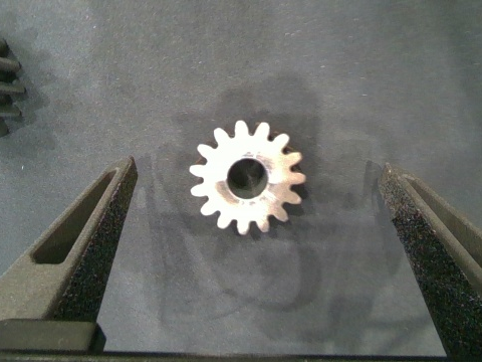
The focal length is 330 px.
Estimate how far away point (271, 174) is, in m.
0.12
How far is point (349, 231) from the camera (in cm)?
14.5
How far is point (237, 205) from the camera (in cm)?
11.6
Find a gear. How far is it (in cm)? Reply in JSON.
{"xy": [249, 177], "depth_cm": 13.6}
